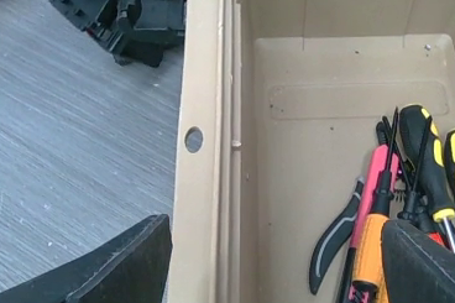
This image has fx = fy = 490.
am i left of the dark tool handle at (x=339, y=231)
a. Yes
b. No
a

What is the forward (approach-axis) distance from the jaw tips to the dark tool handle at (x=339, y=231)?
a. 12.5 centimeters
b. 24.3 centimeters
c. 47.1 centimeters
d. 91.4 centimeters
a

